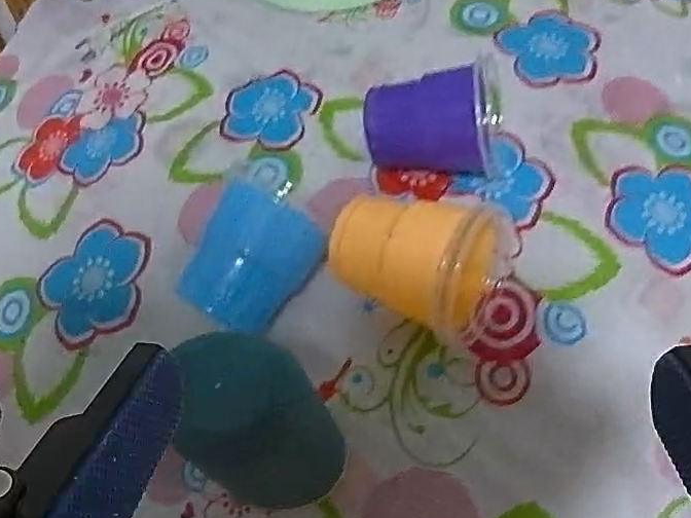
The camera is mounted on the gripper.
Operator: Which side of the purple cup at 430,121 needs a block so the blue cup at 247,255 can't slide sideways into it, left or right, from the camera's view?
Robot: left
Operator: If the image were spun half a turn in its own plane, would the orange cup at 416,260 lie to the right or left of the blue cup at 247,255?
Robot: left
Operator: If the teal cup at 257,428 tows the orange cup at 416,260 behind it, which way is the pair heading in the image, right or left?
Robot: left
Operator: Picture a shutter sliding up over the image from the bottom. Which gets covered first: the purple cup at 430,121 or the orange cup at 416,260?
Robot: the orange cup
